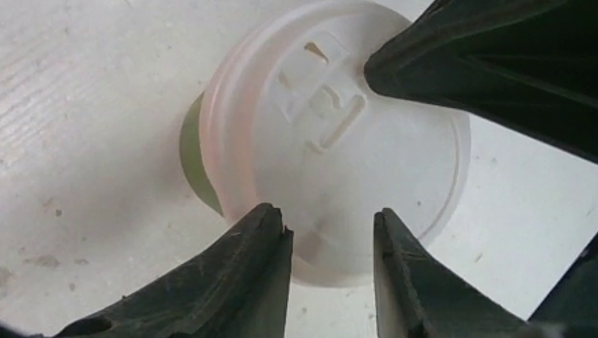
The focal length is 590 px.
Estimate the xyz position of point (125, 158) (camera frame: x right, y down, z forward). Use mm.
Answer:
(-75, -5, 266)

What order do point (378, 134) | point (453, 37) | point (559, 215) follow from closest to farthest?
point (453, 37), point (378, 134), point (559, 215)

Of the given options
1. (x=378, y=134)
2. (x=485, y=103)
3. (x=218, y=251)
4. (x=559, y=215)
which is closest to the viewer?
(x=218, y=251)

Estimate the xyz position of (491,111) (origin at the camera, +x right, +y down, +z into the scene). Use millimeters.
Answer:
(51, -15, 153)

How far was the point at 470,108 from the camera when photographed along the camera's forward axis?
0.509ft

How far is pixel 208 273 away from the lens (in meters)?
0.100

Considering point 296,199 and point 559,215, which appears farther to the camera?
point 559,215

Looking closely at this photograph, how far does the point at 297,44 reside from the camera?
0.537ft

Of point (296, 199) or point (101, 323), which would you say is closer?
point (101, 323)

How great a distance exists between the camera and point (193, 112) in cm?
27.6

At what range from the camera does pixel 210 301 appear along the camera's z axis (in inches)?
3.44

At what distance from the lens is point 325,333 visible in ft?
0.999

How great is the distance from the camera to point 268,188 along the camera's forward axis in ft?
0.535

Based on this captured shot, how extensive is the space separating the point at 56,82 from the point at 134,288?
0.094 metres

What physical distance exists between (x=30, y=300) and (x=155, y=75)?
107 millimetres

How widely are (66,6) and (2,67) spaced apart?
3.6 centimetres

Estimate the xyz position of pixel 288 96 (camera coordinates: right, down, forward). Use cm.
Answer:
(-0.3, -2.0, 16.3)

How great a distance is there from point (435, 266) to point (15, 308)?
0.207 metres

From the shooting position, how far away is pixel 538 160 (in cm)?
36.0

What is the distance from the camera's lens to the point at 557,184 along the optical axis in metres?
0.367

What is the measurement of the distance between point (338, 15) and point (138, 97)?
0.420 ft
